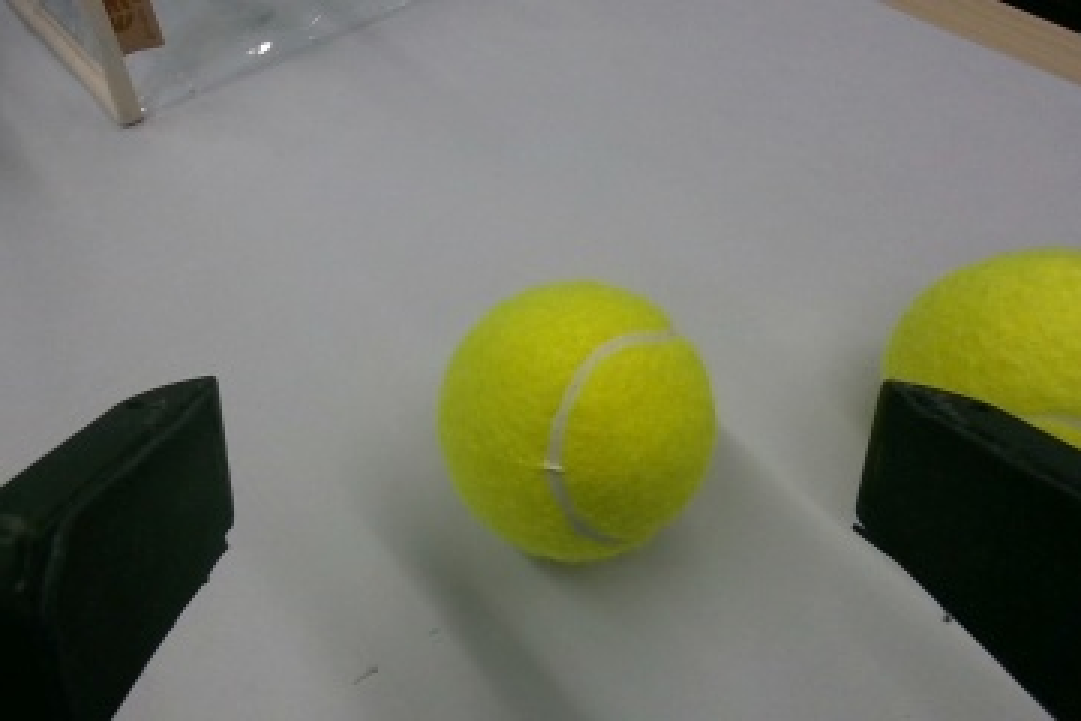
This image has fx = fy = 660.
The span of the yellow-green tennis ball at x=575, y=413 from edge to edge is 6 cm.
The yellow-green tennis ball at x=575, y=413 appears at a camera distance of 13 cm.
